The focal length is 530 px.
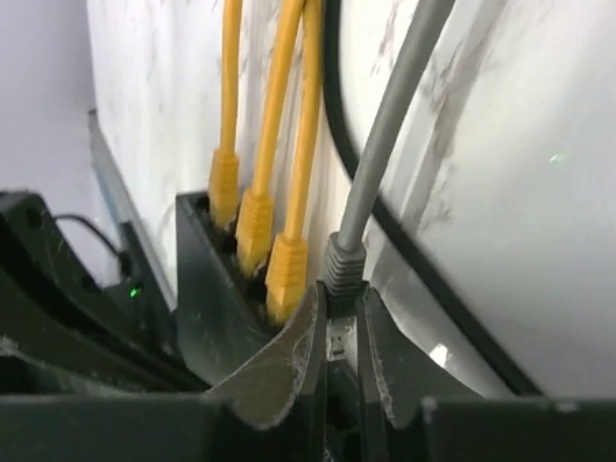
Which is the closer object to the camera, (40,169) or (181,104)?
(181,104)

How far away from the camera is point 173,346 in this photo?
1.362 feet

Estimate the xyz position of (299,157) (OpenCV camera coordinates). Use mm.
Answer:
(-3, -23, 167)

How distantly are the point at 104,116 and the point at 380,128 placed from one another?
0.524 meters

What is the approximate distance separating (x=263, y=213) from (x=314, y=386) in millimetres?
118

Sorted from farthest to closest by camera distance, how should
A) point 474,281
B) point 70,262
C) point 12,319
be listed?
point 70,262
point 12,319
point 474,281

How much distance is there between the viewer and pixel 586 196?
3.56 inches

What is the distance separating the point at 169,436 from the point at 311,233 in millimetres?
156

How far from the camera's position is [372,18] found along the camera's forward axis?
136 millimetres

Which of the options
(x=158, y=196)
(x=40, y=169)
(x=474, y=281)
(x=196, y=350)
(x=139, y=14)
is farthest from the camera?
(x=40, y=169)

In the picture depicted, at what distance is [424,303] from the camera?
5.44 inches

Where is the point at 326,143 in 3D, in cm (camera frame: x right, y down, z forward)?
(0.6, -2.8, 16.9)

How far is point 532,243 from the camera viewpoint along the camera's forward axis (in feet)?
0.337

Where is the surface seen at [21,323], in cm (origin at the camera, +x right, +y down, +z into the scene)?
(-9.4, 3.0, 18.2)

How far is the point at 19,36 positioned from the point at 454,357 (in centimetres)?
62.9

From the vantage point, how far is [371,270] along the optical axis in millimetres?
158

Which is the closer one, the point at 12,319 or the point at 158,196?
the point at 12,319

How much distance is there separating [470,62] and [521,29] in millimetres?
14

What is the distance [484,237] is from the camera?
0.376ft

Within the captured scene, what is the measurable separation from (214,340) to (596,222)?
0.180 m

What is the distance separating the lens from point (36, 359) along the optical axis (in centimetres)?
18.1

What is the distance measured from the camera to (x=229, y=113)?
207mm

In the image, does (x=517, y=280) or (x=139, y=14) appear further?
(x=139, y=14)
